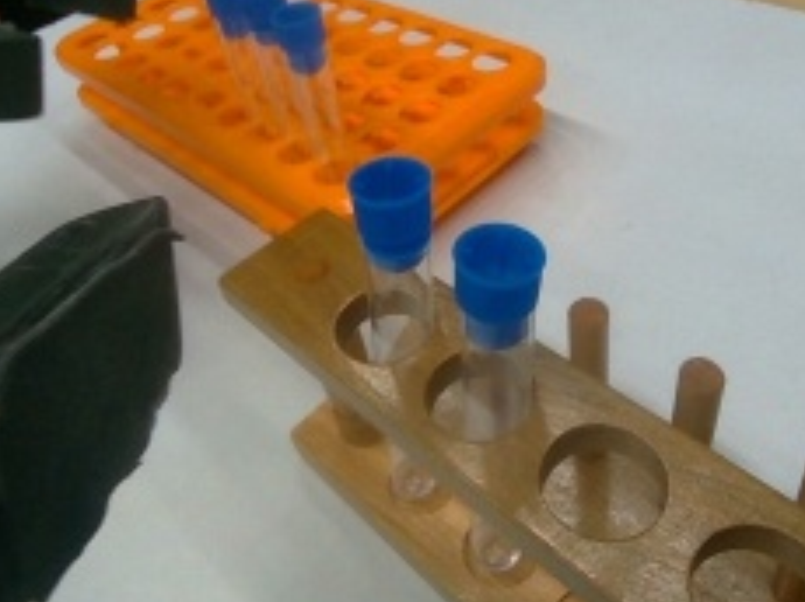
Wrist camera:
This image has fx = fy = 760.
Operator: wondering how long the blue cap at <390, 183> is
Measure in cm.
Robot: 2.2
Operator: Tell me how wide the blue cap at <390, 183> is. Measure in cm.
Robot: 1.3
